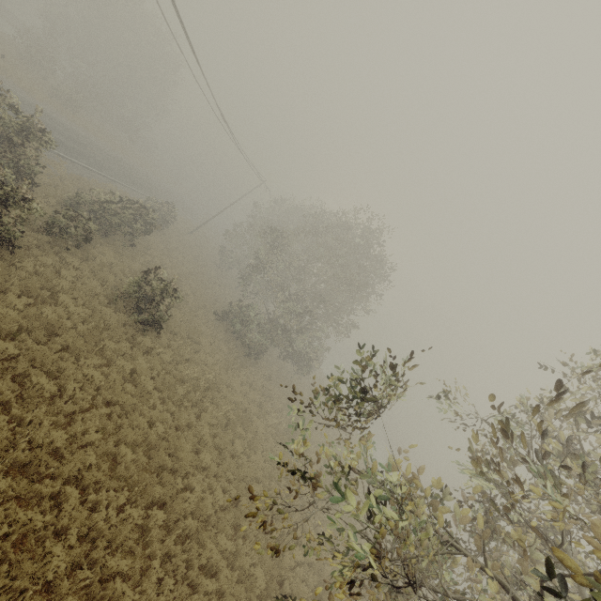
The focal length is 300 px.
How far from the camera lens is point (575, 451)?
6391mm

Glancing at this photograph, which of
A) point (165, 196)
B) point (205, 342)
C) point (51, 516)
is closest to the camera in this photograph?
point (51, 516)

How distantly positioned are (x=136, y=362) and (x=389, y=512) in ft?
39.0

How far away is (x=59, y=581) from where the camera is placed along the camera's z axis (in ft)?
19.3

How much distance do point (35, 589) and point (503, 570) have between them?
27.0 feet

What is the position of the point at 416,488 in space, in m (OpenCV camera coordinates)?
(2.42, 3.93, 6.27)

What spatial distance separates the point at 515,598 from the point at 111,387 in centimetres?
1132

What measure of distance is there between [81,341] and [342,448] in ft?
75.4

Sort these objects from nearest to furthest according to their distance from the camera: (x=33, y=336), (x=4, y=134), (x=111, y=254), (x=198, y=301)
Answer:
(x=33, y=336)
(x=4, y=134)
(x=111, y=254)
(x=198, y=301)

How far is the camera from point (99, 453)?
8.31 m

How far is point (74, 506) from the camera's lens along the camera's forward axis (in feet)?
23.2

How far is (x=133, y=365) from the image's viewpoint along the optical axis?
479 inches

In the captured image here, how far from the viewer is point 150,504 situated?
886cm

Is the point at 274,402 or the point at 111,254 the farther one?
the point at 274,402

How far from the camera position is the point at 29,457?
682 centimetres

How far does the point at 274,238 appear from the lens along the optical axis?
79.5ft

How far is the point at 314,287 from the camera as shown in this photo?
2700cm

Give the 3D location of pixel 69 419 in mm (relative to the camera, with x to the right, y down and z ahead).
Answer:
(-6524, 3348, 8469)

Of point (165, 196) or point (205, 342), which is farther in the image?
point (165, 196)

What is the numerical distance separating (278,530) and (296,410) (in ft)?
6.79

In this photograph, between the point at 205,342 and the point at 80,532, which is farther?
the point at 205,342
